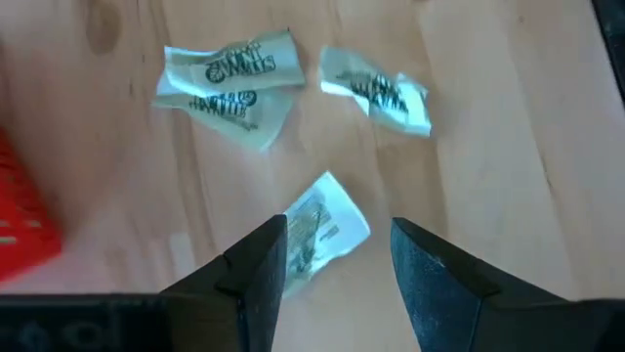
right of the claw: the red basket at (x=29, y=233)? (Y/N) N
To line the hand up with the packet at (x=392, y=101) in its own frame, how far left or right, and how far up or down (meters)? Right: 0.026 meters / up: 0.039 meters
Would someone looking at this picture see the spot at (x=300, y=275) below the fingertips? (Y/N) Y
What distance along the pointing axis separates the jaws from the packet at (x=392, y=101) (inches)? 2.3 inches
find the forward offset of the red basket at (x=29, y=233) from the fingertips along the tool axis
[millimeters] 12 millimeters
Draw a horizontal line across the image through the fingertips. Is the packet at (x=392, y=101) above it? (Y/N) Y
